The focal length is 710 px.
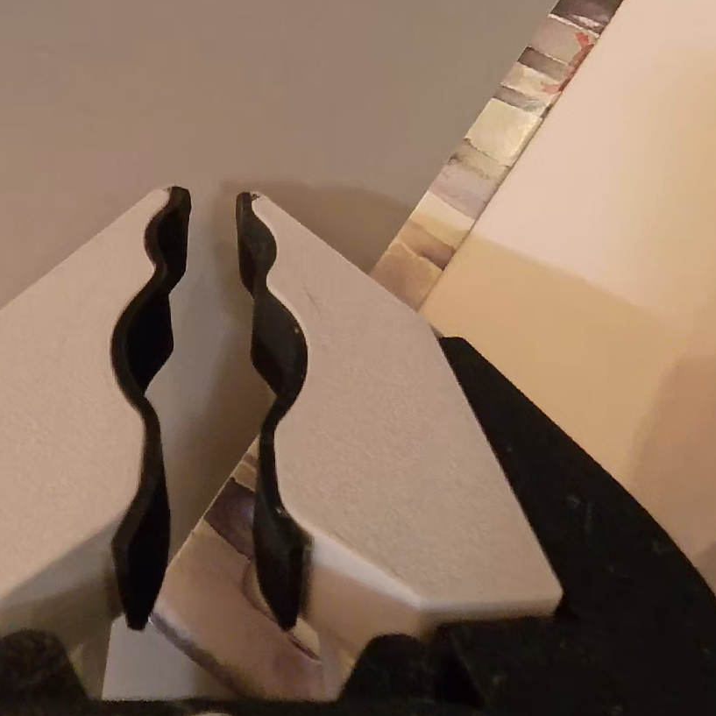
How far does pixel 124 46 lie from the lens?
16.1 cm

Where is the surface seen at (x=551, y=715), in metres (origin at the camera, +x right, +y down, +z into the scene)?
(0.014, 0.028, 0.064)

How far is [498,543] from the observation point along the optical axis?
76 millimetres

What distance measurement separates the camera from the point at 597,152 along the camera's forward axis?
0.568 ft

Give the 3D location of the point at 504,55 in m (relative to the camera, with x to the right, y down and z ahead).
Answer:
(0.034, -0.074, 0.174)

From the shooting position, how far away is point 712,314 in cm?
17.1

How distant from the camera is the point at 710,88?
0.589 feet

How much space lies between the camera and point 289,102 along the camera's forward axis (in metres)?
0.165

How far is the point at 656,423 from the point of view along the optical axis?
0.543ft

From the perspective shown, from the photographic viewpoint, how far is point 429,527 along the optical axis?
77 millimetres

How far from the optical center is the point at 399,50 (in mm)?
171
